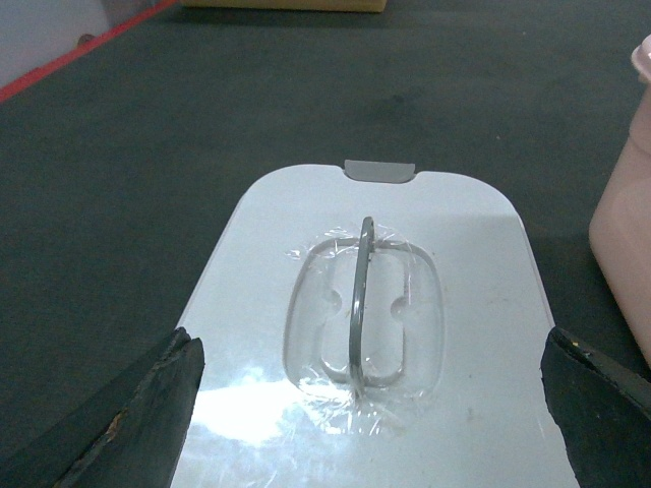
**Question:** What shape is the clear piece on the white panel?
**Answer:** It is a rectangle with rounded corners.

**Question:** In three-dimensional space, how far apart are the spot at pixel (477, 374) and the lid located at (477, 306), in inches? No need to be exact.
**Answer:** 2 inches.

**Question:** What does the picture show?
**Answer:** A white panel with a clear, film-covered piece and a slim grey strip on it lies on a dark surface between two black gripper fingers, with a pinkish object at the right.

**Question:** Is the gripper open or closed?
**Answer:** The gripper is open.

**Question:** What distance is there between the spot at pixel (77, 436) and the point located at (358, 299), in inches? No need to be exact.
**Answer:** 6 inches.

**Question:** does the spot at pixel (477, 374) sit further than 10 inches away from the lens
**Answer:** No.

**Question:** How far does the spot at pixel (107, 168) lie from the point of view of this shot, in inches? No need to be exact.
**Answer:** 17 inches.

